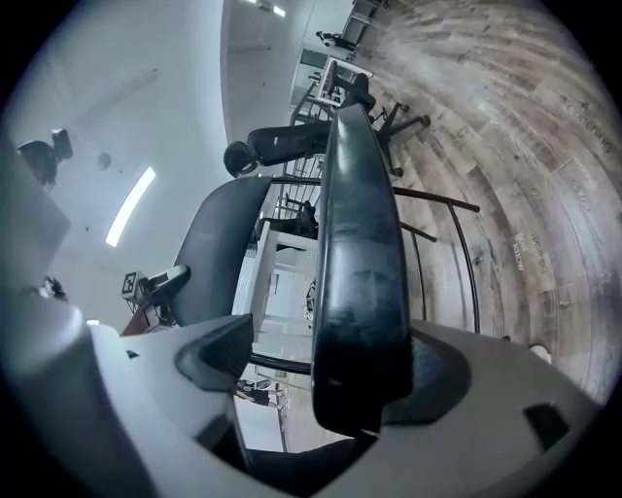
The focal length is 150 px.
**Question:** Need depth of the spot at pixel 215,241 from the camera. Measure in inches. Roughly is fine. Just the number.
**Answer:** 12

**Question:** Which of these two is further from the camera: the spot at pixel 195,240, the spot at pixel 201,315?
**Answer:** spot at pixel 195,240

**Question:** Need depth of the spot at pixel 243,195 from the camera. Measure in inches. Roughly is fine. Just the number.
**Answer:** 14

**Question:** The spot at pixel 205,233 is how far from the camera? Measure in inches. Roughly is fine. Just the number.
**Answer:** 12

**Question:** Range to the spot at pixel 205,302? Measure in inches. Roughly is fine. Just the number.
**Answer:** 10

**Question:** Say the depth of the spot at pixel 423,190. Measure in inches. Roughly is fine. Just the number.
**Answer:** 27

